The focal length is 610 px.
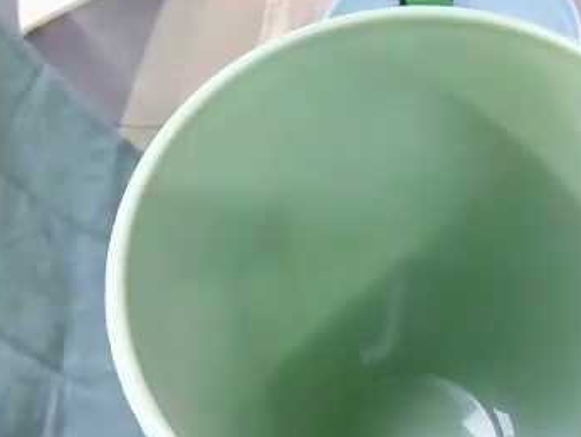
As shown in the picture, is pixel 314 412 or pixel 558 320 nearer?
pixel 558 320

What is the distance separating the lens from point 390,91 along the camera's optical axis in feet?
0.41

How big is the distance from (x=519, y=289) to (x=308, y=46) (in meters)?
0.09

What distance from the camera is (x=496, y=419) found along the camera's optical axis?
0.578 ft

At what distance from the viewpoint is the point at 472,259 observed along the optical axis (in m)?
0.15

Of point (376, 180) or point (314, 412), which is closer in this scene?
point (376, 180)

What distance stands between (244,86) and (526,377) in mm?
113

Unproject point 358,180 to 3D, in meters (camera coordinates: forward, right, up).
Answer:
(0.140, 0.016, 0.009)

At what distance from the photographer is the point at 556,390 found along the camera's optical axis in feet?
0.48

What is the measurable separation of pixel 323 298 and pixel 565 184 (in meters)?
0.07

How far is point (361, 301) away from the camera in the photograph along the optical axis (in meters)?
0.17

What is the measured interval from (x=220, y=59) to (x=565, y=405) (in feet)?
2.21

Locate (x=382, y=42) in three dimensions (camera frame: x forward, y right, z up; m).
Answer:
(0.114, 0.017, 0.034)

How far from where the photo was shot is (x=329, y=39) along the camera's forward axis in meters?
0.11

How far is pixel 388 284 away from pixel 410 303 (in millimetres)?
11

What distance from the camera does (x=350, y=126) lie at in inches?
5.07

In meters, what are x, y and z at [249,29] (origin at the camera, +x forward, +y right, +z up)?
(0.764, -0.057, 0.241)

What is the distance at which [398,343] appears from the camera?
18.7 centimetres

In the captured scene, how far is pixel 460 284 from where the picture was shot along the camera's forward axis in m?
0.16

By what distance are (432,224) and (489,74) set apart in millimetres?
48
